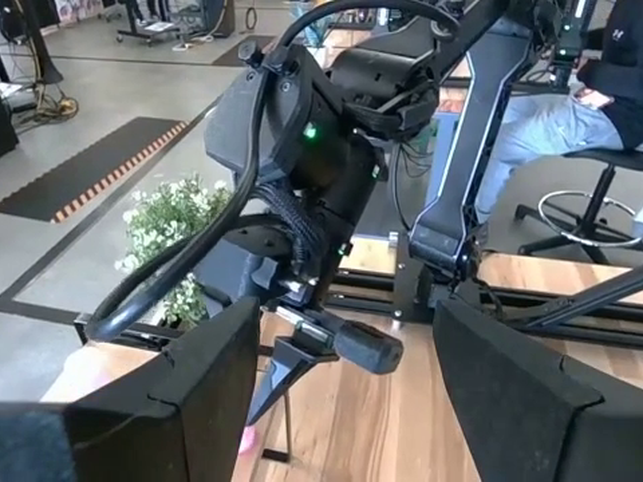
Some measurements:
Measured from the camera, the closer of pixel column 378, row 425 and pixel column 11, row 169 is pixel column 378, row 425.
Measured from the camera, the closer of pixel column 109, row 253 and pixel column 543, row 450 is pixel column 543, row 450.
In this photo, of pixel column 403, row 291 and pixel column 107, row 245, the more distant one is pixel column 107, row 245.
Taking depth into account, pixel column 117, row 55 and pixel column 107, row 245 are 346 centimetres apart.
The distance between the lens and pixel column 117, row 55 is 464 centimetres.
